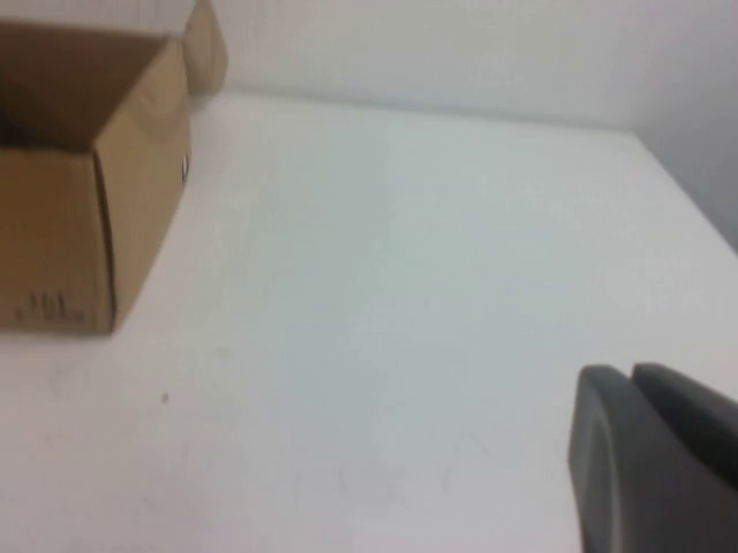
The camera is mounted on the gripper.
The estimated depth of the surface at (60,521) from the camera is 304 millimetres.
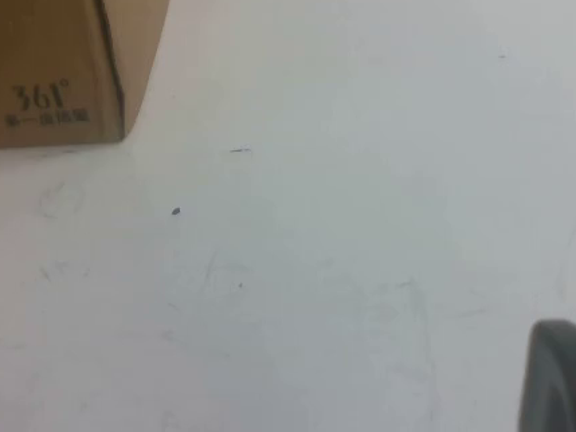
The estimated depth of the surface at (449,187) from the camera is 342 millimetres.
